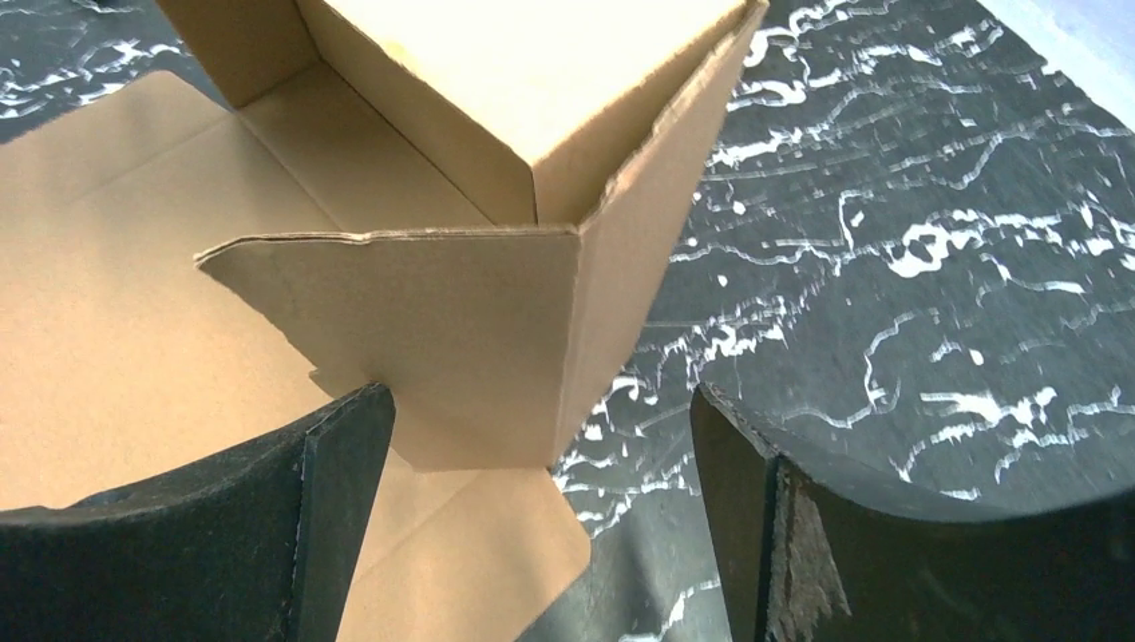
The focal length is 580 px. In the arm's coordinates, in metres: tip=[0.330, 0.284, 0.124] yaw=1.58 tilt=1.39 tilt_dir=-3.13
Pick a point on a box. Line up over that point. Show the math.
Box: pixel (435, 288)
Going straight down, the gripper lands at: (538, 395)
Offset right in the image ≈ -0.017 m
Offset up in the image ≈ -0.002 m
Image right, in the arm's axes = (cos(yaw), sin(yaw)) = (cos(1.58), sin(1.58)) = (-0.009, 1.000)
Image up, in the arm's axes = (-sin(yaw), cos(yaw)) = (-1.000, -0.009)
Move = offset right * image right + offset up * image up = -0.017 * (-0.009, 1.000) + (-0.002) * (-1.000, -0.009) = (0.002, -0.017) m
Target = tip + move = (0.330, 0.284) + (0.002, -0.017) = (0.332, 0.267) m
Distance to move = sqrt(0.002^2 + (-0.017)^2) = 0.017 m
Lined up already (within 0.02 m)? 0.017 < 0.02, so yes
